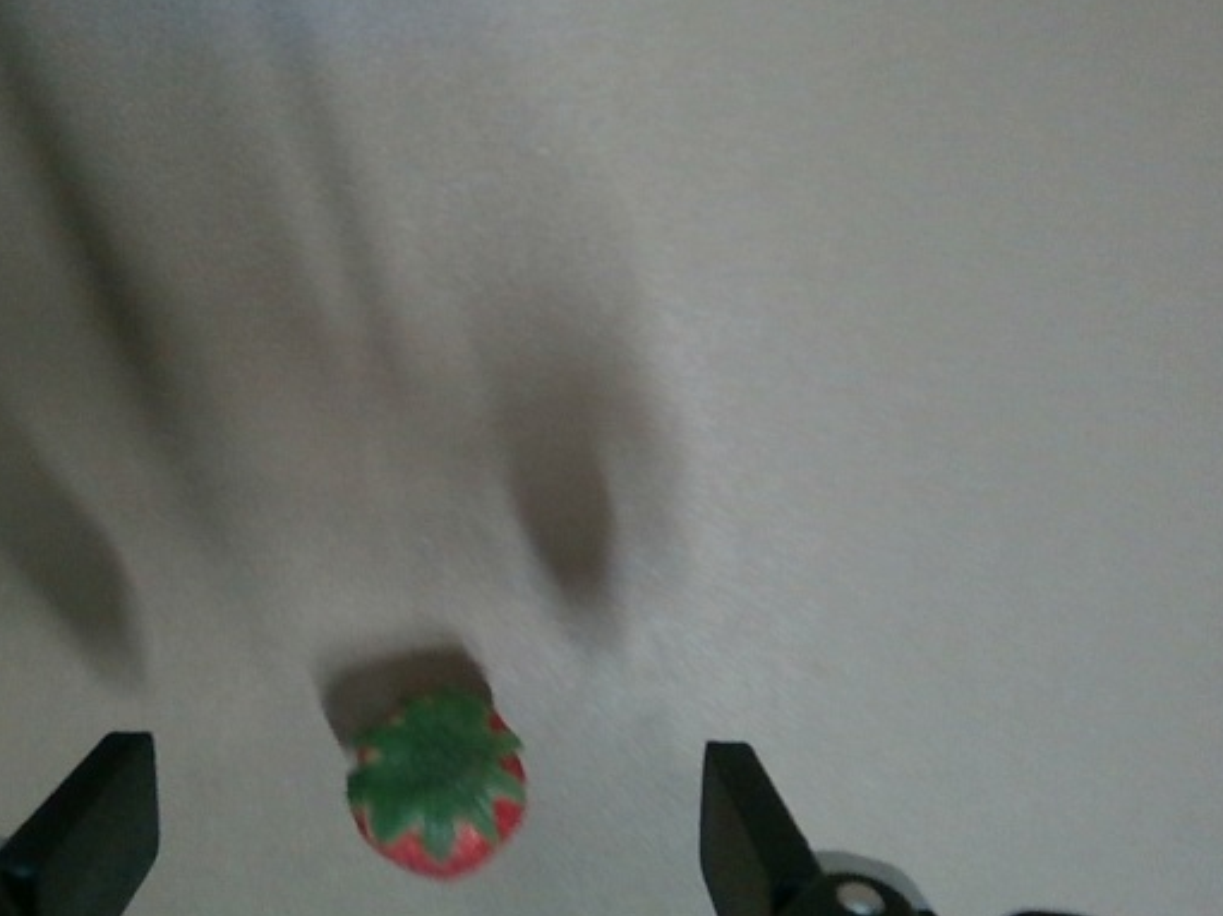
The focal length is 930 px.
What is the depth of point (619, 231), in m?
0.15
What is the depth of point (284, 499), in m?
0.16
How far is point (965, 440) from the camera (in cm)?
17.3
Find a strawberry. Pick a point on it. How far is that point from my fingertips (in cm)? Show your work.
Where the fingertips would meet: at (431, 793), depth: about 16.4 cm
Strawberry: at (437, 780), depth: about 16.4 cm
Ahead = object depth - fingertip depth = 16.4 - 16.4 = 0.0 cm
Right of the fingertips: about 0.1 cm
Down from the fingertips: about -0.2 cm
Straight-line distance = sqrt(ahead^2 + right^2 + down^2) = sqrt(0.0^2 + 0.1^2 + (-0.2)^2) = 0.2 cm
